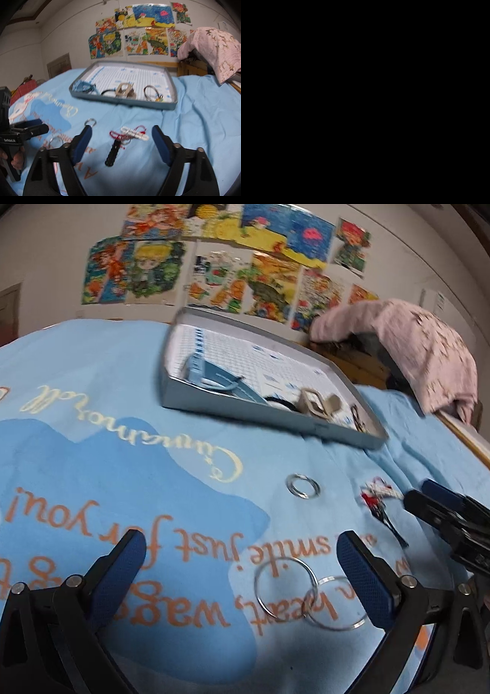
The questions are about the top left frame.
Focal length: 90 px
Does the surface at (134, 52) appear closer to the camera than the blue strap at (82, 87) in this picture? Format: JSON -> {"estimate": false}
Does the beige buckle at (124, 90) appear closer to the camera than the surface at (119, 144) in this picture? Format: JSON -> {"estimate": false}
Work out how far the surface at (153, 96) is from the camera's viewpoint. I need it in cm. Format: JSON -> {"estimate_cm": 27.7}
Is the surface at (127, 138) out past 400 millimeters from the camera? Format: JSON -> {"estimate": false}
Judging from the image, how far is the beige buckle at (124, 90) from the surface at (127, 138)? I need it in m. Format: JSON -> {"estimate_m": 0.144}
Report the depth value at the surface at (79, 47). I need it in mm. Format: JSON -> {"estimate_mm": 1182}
